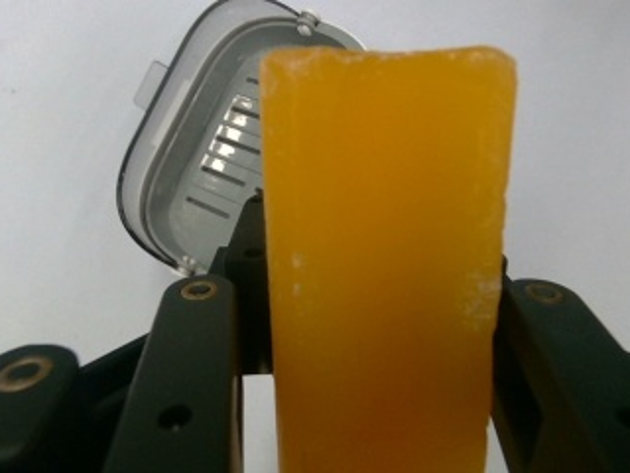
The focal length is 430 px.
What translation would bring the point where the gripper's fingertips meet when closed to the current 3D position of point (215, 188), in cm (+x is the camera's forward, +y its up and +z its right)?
(9.0, 1.8, -5.2)

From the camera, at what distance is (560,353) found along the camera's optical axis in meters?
0.062

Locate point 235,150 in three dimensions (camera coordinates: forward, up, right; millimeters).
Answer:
(199, 40, -37)

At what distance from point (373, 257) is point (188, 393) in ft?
0.112

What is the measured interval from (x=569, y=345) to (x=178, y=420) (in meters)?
0.057

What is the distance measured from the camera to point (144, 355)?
6.2cm

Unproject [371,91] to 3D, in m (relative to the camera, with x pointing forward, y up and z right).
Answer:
(0.064, 0.022, 0.008)

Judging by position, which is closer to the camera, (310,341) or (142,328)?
(310,341)

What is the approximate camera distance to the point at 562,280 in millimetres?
221

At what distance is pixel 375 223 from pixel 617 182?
0.722 feet

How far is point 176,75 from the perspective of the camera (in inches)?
7.03

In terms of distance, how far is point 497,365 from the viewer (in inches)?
3.10

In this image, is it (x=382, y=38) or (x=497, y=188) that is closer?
(x=497, y=188)

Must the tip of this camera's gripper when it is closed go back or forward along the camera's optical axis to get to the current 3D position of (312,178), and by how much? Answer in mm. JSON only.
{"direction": "back", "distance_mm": 40}

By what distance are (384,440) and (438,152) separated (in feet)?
0.168

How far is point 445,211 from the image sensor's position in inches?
2.71

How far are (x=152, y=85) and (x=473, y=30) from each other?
0.176 metres

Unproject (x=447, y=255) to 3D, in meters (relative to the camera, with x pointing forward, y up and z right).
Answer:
(0.070, -0.003, 0.022)

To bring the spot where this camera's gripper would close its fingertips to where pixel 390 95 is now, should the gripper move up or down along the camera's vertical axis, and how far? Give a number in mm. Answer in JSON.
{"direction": "up", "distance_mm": 17}

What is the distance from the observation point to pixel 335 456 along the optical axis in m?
0.077

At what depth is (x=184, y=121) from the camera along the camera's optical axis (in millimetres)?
197

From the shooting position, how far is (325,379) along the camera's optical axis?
0.074 m

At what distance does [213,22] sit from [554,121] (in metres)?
0.182

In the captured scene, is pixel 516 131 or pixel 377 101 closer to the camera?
pixel 377 101

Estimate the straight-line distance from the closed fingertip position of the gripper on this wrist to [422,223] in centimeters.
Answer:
4.0
